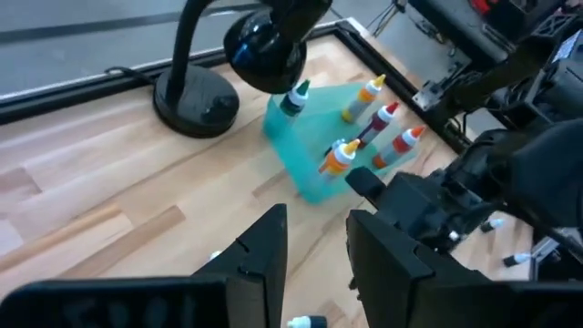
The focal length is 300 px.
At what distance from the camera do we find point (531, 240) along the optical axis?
0.546m

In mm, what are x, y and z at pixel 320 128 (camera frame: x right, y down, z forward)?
(44, -65, 497)

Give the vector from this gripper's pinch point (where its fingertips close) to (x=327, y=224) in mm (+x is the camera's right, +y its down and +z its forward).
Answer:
(36, 61, 301)

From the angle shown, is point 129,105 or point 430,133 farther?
point 430,133

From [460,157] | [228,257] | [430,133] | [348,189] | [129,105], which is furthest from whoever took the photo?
[430,133]

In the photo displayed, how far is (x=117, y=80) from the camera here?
1.304ft

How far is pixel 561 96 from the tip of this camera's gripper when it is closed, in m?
0.243

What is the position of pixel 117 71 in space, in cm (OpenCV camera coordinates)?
(-24.0, -13.0, 39.8)

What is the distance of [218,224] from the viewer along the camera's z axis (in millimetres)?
358

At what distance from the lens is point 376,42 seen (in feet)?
2.313

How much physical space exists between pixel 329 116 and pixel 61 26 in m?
1.609

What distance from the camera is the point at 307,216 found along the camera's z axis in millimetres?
406

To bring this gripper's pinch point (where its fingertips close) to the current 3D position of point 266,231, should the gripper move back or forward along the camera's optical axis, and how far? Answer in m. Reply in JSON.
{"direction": "back", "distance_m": 0.029}

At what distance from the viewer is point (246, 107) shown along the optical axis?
1.521 ft

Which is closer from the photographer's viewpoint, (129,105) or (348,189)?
(129,105)

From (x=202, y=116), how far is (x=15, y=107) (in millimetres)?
203

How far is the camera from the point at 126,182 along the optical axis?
1.130 ft

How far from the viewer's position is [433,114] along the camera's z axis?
24.65 inches

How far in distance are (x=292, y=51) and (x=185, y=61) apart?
14.5 cm

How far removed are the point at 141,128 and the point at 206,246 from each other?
179 millimetres

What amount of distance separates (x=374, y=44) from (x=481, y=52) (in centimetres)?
23.1

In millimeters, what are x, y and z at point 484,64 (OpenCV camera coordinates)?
(419, -227, 644)

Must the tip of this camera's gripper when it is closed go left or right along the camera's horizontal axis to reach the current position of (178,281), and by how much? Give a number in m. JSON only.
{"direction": "left", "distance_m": 0.024}

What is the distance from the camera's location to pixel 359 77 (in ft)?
2.001

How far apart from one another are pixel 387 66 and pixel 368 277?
666mm

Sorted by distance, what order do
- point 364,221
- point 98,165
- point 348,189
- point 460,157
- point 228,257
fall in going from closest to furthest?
point 228,257
point 364,221
point 460,157
point 98,165
point 348,189

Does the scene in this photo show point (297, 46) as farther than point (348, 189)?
No
